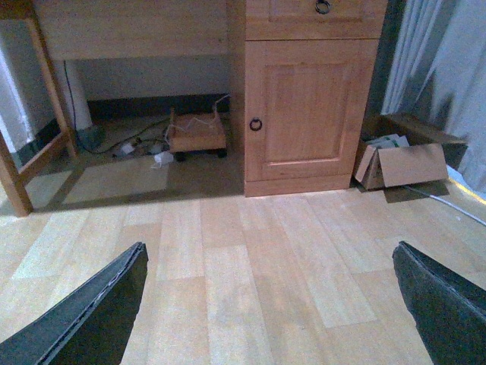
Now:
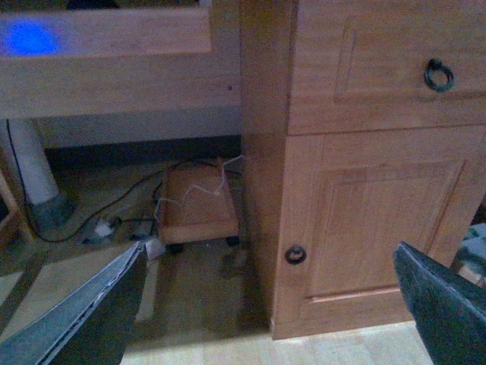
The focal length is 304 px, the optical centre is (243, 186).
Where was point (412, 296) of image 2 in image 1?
on the gripper
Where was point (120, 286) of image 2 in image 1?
on the gripper
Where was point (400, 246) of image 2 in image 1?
on the gripper
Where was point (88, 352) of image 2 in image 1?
on the gripper
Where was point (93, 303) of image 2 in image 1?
on the gripper
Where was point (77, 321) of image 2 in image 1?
on the gripper
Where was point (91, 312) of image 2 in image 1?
on the gripper
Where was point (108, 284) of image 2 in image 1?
on the gripper
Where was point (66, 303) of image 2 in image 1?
on the gripper
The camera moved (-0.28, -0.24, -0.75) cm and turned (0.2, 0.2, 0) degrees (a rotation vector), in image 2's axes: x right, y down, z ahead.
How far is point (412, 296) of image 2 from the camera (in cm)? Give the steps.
In image 1: it moves with the camera, so can't triangulate
Estimated depth ≈ 9.1 cm
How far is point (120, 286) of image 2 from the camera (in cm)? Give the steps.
In image 1: it moves with the camera, so can't triangulate
Estimated depth ≈ 8.1 cm
